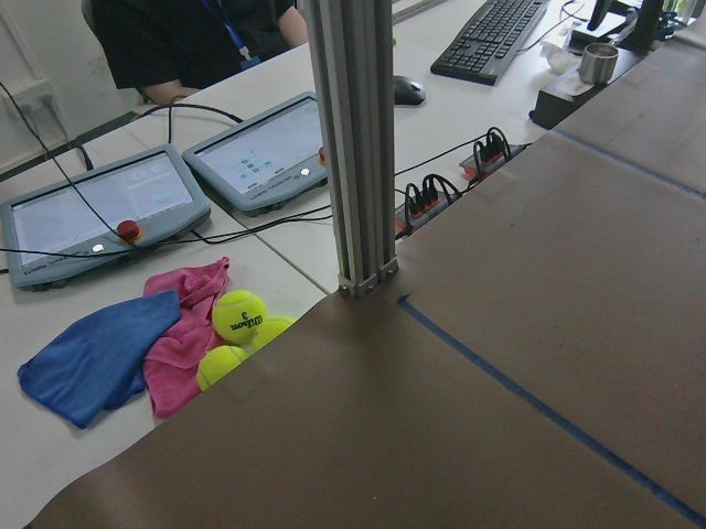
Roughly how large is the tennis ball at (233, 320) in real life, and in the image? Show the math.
Actual span: about 6.0 cm
Opposite edges: (222, 336), (252, 294)
Span in pixels = sqrt((252 - 222)^2 + (336 - 294)^2) = 52 px
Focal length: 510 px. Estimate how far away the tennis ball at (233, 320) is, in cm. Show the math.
Depth = focal length * actual span / span in pixels = 510 * 6.0 / 52 = 58.8 cm
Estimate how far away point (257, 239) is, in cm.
74.1
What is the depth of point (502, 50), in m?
1.032
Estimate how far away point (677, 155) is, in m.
0.670
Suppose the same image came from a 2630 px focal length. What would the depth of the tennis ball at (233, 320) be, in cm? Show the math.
Depth = focal length * actual span / span in pixels = 2630 * 6.0 / 52 = 303.5 cm
